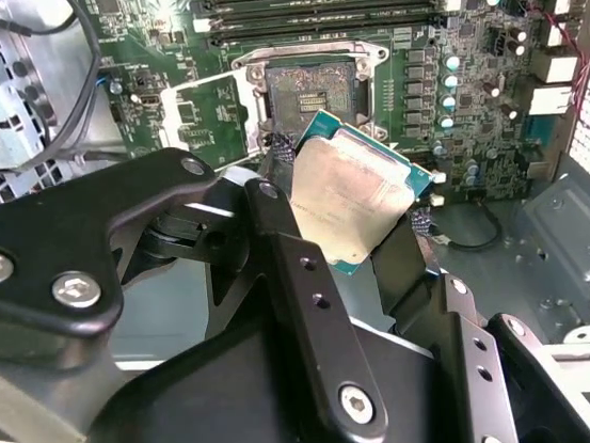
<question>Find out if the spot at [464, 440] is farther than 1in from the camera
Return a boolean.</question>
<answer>true</answer>
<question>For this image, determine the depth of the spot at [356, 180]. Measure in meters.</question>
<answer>0.140m</answer>
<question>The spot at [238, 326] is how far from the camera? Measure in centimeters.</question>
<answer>7.5cm</answer>
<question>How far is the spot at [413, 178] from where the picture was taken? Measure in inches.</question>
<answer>5.6in</answer>
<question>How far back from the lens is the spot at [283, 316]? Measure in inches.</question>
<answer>3.0in</answer>
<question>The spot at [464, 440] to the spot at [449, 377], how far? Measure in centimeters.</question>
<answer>1.7cm</answer>
